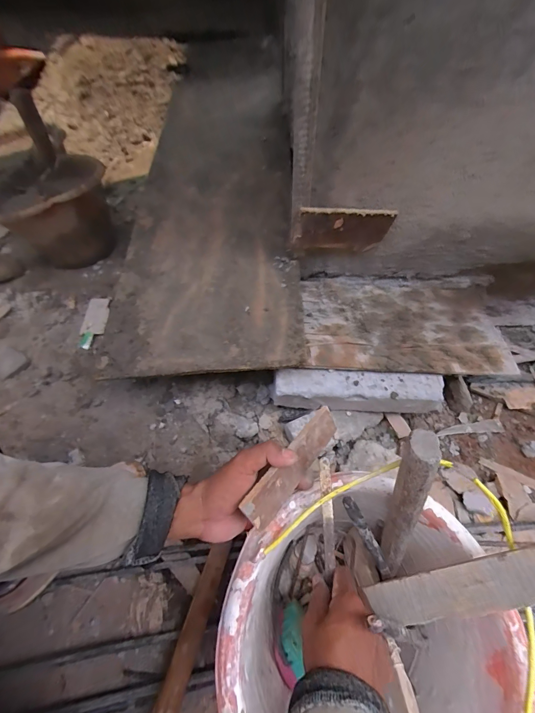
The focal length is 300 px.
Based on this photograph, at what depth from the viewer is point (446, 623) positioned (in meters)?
0.36

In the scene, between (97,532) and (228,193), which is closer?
(97,532)

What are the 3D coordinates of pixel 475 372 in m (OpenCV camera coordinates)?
(0.377, 0.028, 0.551)

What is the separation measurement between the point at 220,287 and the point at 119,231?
0.36 m

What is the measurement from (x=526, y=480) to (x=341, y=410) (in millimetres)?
369

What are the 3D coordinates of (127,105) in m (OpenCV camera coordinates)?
(-0.462, -0.829, 0.993)

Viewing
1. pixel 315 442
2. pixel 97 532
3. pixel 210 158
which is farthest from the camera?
pixel 210 158

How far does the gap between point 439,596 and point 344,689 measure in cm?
12.4

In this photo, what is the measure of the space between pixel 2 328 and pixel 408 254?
0.91m

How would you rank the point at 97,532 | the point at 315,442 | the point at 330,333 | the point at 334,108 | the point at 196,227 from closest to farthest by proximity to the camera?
the point at 97,532 → the point at 315,442 → the point at 334,108 → the point at 330,333 → the point at 196,227

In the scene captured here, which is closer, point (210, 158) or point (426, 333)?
point (426, 333)

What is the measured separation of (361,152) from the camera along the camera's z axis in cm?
45.2

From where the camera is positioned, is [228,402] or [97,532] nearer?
[97,532]

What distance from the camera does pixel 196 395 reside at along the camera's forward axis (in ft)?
1.99

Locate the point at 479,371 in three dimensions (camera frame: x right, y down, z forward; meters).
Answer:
(0.385, 0.026, 0.549)

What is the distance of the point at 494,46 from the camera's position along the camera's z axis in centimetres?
35.1

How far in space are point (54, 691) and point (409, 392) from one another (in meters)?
0.69

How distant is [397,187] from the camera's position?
0.50 metres

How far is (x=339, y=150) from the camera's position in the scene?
446 mm

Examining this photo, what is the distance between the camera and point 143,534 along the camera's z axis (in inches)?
10.97

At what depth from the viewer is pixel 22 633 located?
471 mm

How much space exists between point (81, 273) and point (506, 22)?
32.39 inches

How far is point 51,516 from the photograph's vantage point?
0.27m
